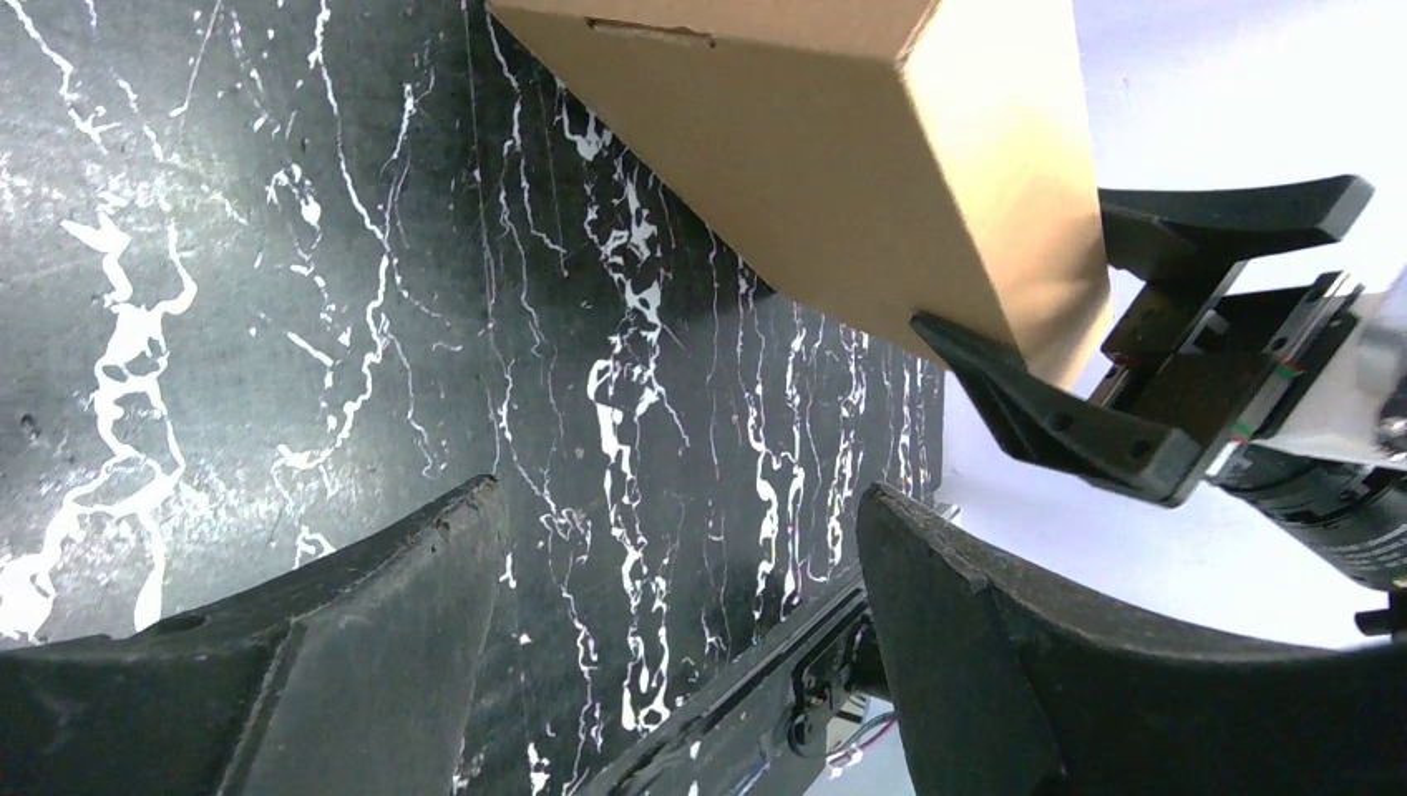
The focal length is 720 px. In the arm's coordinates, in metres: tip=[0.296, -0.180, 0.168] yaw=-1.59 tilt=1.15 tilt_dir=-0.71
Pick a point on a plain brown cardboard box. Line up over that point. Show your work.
Plain brown cardboard box: pixel (861, 128)
Spot straight below the gripper: (309, 431)
Gap right in the image: about 0.080 m
Gap up in the image: about 0.091 m
Image right, in the arm's axes = (cos(yaw), sin(yaw)) = (cos(-1.59), sin(-1.59)) = (-0.019, -1.000)
Image up, in the arm's axes = (-sin(yaw), cos(yaw)) = (1.000, -0.019)
Move = gap right * image right + gap up * image up = 0.080 * (-0.019, -1.000) + 0.091 * (1.000, -0.019) = (0.089, -0.082) m
Target = tip + move = (0.296, -0.180) + (0.089, -0.082) = (0.385, -0.262) m
Length of the move = sqrt(0.089^2 + (-0.082)^2) = 0.121 m
Lined up to begin with (within 0.02 m)? 0.121 >= 0.02, so no
